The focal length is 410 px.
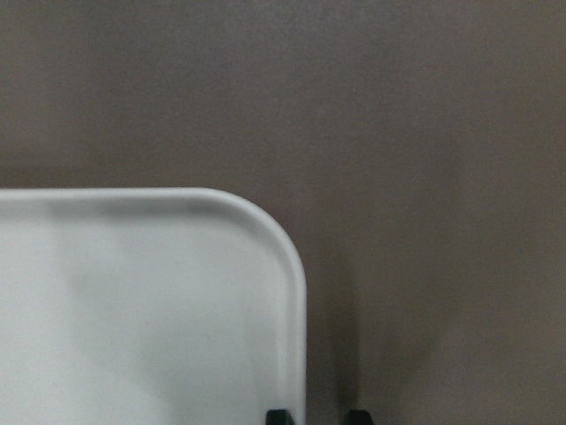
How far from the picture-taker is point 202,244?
0.452 feet

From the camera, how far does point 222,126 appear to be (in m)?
0.134

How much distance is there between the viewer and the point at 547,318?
5.85 inches

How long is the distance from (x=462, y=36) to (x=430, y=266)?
0.252 ft

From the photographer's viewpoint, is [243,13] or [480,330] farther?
[480,330]

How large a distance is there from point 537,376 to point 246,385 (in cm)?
10.8

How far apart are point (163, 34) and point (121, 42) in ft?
0.044

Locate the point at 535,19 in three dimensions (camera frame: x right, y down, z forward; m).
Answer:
(0.081, -0.061, 0.131)

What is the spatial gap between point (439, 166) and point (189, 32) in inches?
3.64

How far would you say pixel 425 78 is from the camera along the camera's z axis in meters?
0.133

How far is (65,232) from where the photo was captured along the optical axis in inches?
5.34

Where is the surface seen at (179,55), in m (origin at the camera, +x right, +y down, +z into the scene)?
(-0.033, -0.050, 0.130)

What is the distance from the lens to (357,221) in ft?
0.461

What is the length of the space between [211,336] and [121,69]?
0.304 feet

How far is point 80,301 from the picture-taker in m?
0.138

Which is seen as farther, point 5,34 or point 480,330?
point 480,330

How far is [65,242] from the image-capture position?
13.6cm

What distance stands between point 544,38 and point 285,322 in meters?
0.127

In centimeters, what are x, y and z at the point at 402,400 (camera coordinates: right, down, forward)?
(4.4, 7.1, 15.3)

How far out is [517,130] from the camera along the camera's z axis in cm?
13.7
